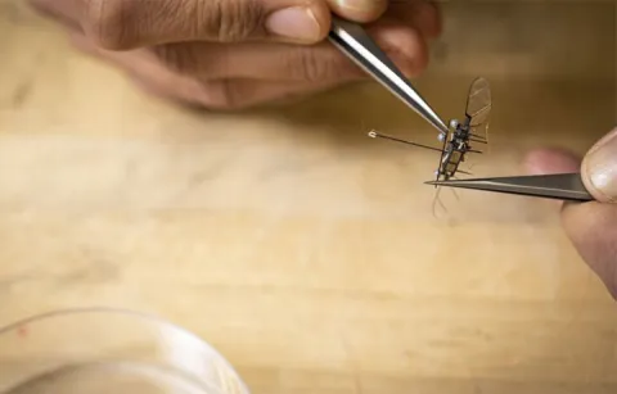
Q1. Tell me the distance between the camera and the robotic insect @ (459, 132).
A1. 37.7 cm

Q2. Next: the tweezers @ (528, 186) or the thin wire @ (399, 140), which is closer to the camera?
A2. The tweezers

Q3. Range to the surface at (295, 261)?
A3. 42.6 cm

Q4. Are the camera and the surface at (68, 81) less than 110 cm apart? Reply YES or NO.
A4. YES

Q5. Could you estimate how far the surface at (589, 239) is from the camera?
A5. 39.4 cm

